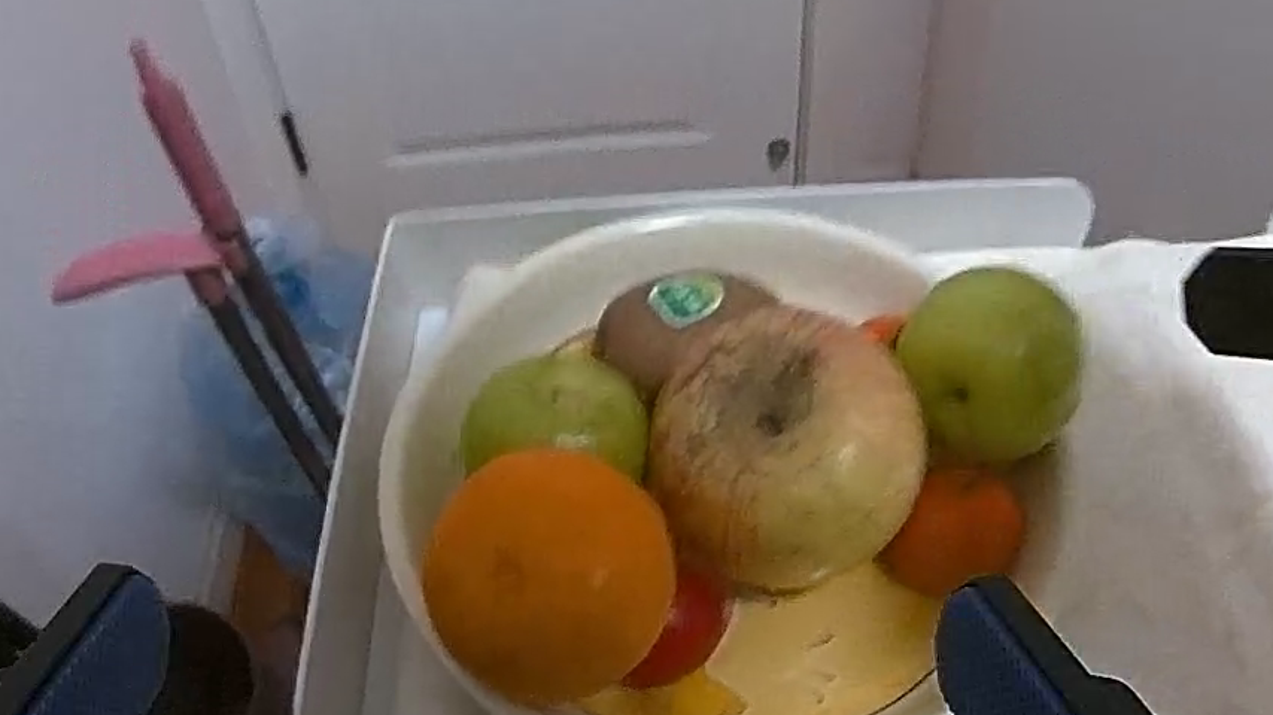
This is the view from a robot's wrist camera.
Tell me if the large round orange at <549, 575> is up or down from the white bowl at <823, 267> in this photo.
A: down B: up
=> A: down
For the large round orange at <549, 575>, the stationary target, which direction must the white bowl at <823, 267> be moved horizontally in the image?
A: left B: right
=> A: left
Is the large round orange at <549, 575> less than 11 cm wide?
A: Yes B: No
=> A: Yes
Depth check: is the large round orange at <549, 575> closer to or farther from the camera than the white bowl at <823, 267> is? Choose closer or farther.
A: farther B: closer
=> B: closer
